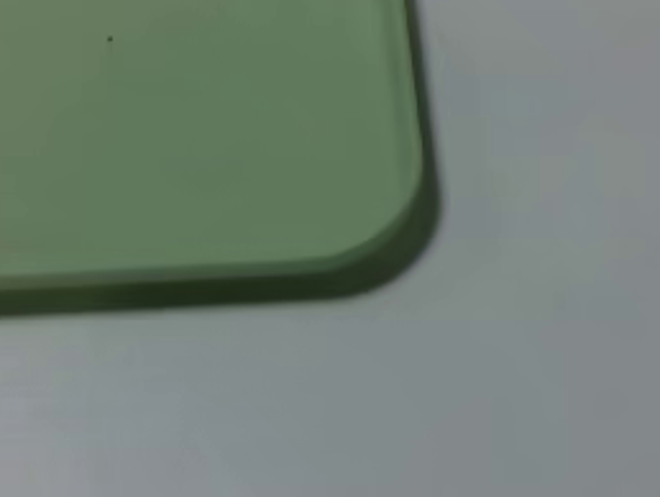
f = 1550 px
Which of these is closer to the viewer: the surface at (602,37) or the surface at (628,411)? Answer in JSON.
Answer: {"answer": "surface at (628,411)"}
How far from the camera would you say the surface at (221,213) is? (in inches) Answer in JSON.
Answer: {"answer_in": 16.8}
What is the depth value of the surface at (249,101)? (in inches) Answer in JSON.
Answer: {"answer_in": 17.6}
